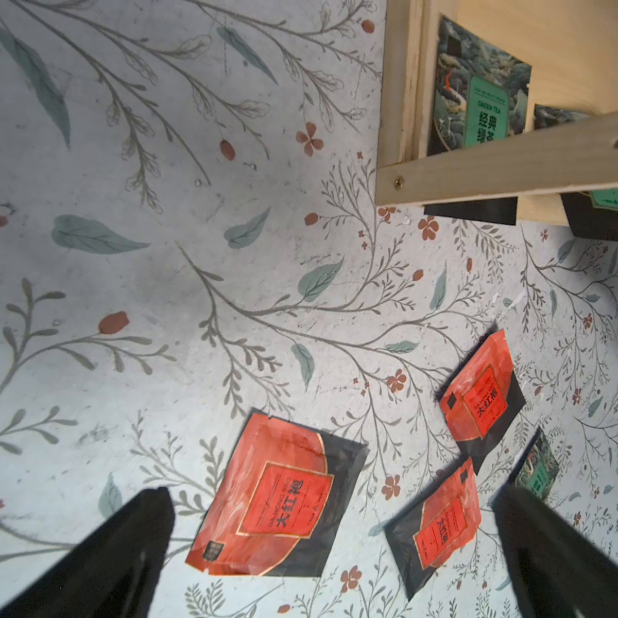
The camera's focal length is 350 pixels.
If the frame were rotated by two half-turns, where would the orange-red-fronted packet at (291, 477) sit relative to the orange-red packet at (483, 400), right or left?
left
To keep the orange-red packet at (483, 400) in view, which half of the photo should you cover, the left or right?
left
